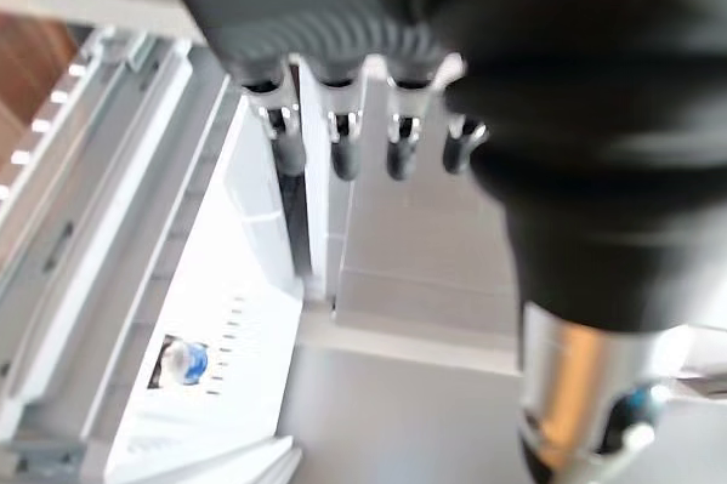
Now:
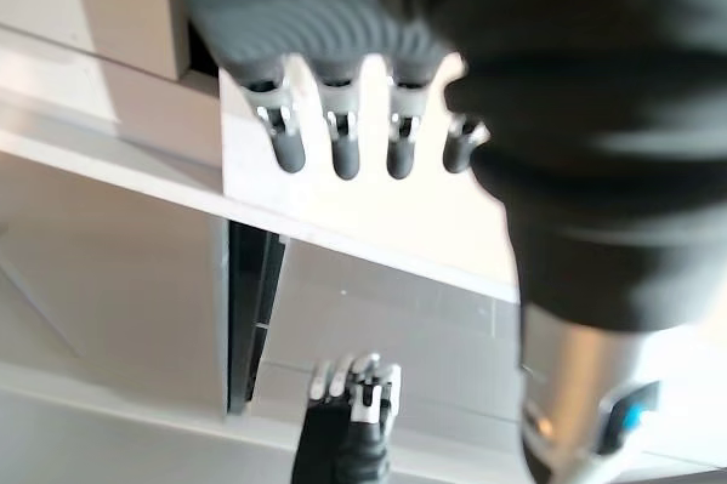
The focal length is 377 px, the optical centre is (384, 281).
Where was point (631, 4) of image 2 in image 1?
on the gripper
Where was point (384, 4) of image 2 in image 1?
on the gripper
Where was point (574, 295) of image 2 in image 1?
on the gripper
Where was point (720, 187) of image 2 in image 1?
on the gripper
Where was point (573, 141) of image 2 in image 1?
on the gripper
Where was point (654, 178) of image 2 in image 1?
on the gripper
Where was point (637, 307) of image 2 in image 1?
on the gripper
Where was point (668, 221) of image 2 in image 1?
on the gripper
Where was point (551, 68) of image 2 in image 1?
on the gripper
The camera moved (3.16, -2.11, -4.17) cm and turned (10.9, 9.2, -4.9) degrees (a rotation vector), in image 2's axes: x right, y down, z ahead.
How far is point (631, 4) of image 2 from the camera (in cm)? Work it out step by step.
In image 1: it moves with the camera, so can't triangulate
Depth by eye ≈ 3.9 cm
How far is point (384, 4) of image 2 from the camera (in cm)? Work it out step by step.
In image 1: it moves with the camera, so can't triangulate
Depth by eye ≈ 6.1 cm
